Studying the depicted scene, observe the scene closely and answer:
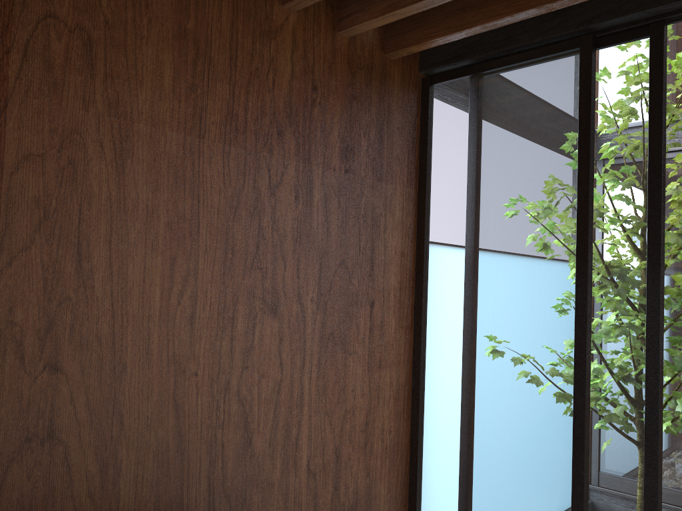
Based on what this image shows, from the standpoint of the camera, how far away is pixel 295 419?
212 centimetres

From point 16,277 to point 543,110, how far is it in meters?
1.88

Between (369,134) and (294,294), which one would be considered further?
(369,134)

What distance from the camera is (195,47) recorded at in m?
1.82

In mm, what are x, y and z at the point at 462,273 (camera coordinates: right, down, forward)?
(472, 60, 2492)

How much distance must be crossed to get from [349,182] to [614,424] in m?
1.31

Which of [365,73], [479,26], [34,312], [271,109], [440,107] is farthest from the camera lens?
[440,107]

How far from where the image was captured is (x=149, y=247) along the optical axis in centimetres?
171

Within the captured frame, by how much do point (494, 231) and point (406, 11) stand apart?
36.0 inches

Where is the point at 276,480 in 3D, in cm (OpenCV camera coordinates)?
(-26, 77, 205)

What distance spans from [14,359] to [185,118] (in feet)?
2.71

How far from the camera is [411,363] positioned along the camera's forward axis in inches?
103

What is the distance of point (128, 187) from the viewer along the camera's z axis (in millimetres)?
1663

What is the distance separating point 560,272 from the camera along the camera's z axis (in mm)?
2203

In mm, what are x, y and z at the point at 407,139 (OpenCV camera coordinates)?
(253, -528, 2607)

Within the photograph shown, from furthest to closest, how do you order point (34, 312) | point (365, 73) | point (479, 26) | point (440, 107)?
point (440, 107) > point (365, 73) > point (479, 26) > point (34, 312)

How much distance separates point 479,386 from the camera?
2.40 meters

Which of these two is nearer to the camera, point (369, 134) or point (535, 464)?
point (535, 464)

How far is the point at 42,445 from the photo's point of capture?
1.49 meters

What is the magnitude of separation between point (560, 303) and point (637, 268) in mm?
290

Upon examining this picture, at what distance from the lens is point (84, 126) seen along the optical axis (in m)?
1.57

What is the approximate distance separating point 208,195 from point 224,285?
0.29 meters

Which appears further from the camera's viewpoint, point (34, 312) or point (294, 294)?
point (294, 294)
